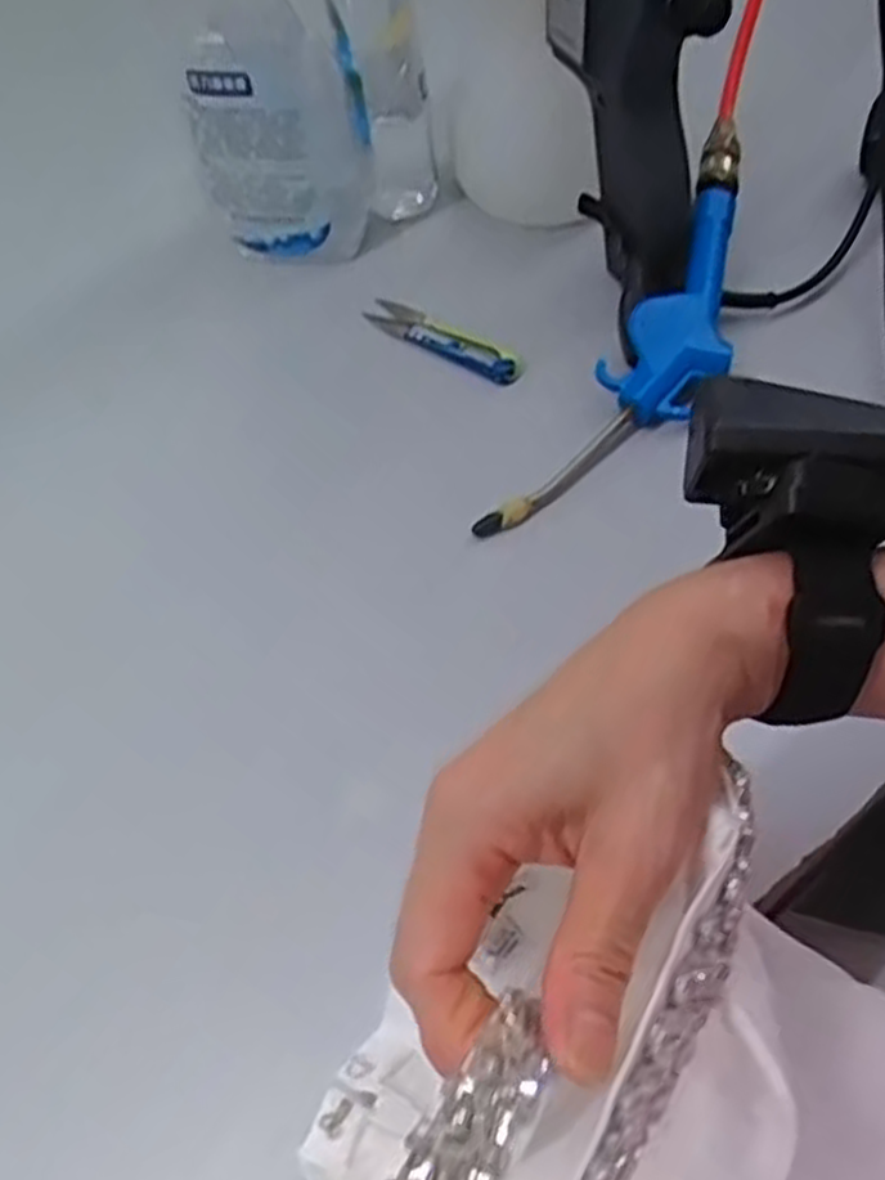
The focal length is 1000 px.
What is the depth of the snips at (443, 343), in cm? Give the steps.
Endpoints: (366, 311), (516, 380)
Real span ≈ 9.1 cm
Span in the image = √((516 − 366)² + (380 − 311)²) = 165 px
Distance = focal length × real span ÷ span in the image = 1000 × 9.1 ÷ 165 = 55.2 cm
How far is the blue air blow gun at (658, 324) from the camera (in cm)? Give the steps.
Endpoints: (732, 122), (479, 539)
Real span ≈ 25.2 cm
Span in the image = √((732 − 479)² + (539 − 122)²) = 488 px
Distance = focal length × real span ÷ span in the image = 1000 × 25.2 ÷ 488 = 51.6 cm
